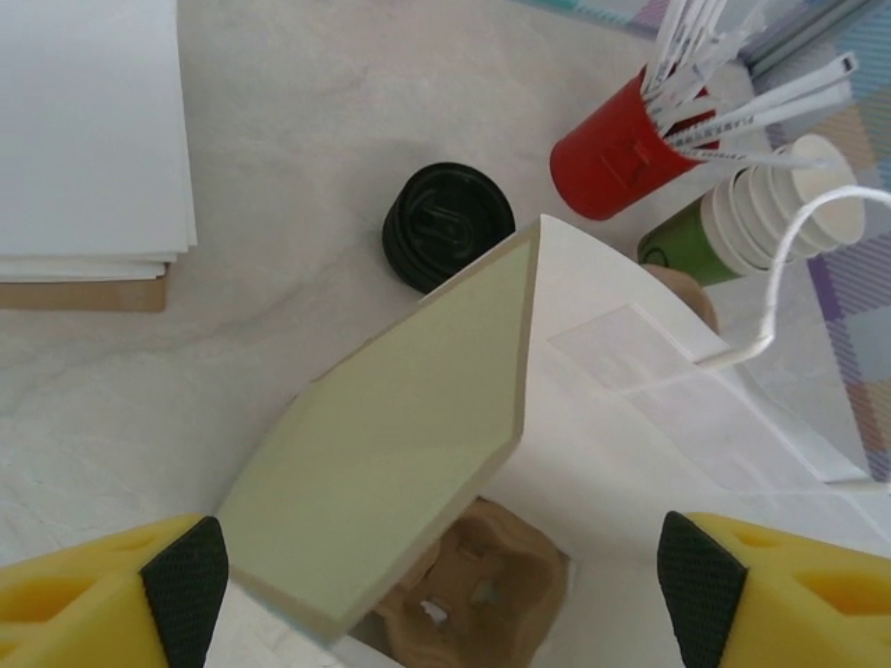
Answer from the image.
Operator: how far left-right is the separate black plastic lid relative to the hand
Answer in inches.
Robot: 0.4 to the right
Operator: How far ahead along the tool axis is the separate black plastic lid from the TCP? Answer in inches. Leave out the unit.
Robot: 13.2
